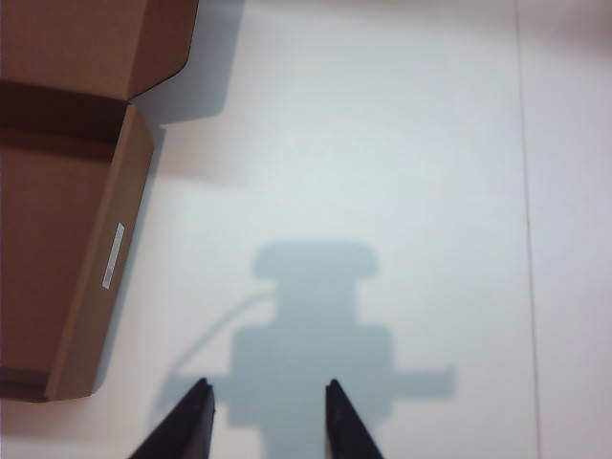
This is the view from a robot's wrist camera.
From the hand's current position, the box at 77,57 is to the left.
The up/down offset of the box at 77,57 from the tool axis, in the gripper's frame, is 26mm up.
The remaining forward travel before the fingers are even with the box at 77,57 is 244mm.
